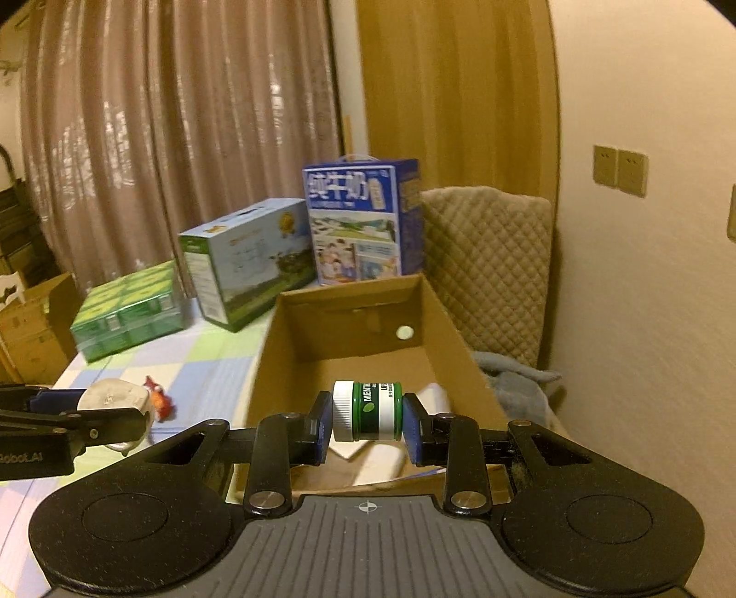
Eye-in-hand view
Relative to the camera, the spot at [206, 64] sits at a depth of 1.141 m.
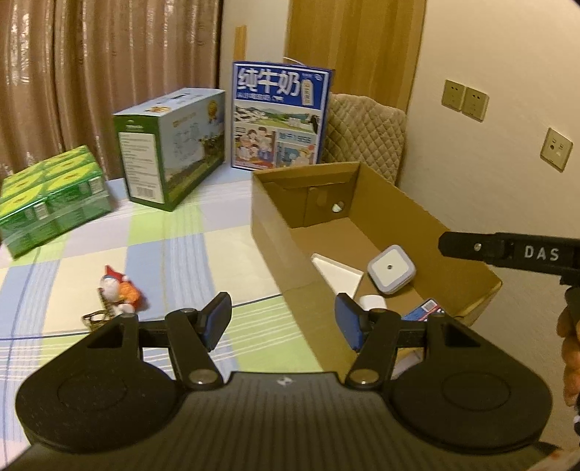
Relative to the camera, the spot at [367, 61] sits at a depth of 0.687 m.
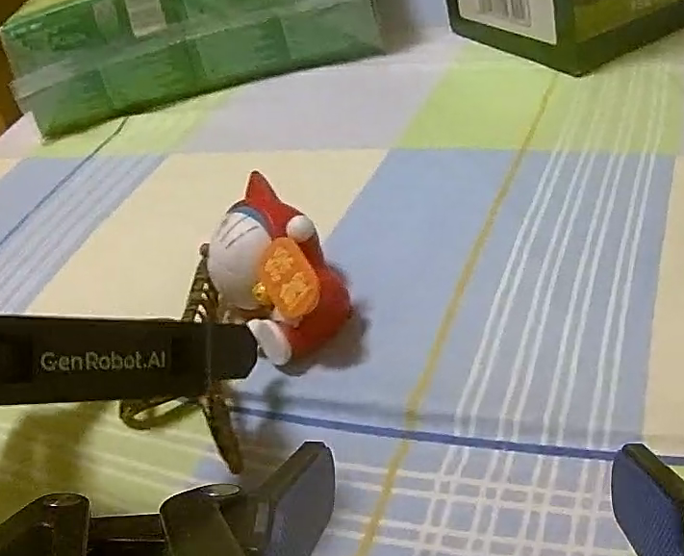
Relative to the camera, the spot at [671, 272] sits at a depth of 0.256 m.
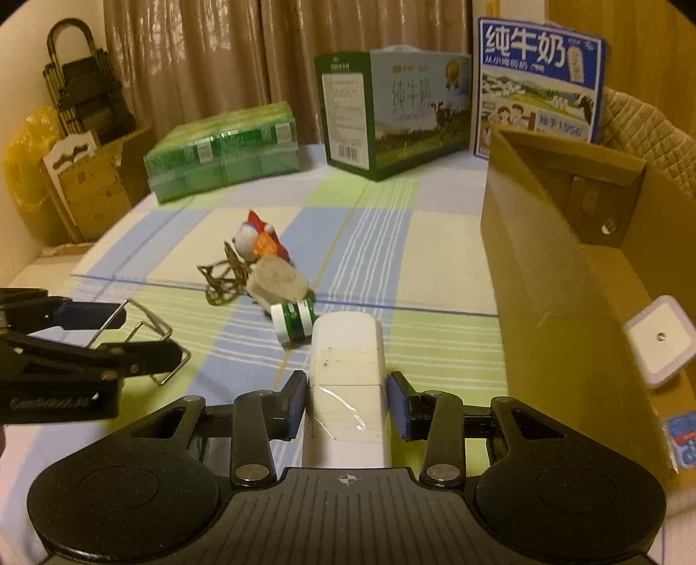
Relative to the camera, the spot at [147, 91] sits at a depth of 1.276 m.
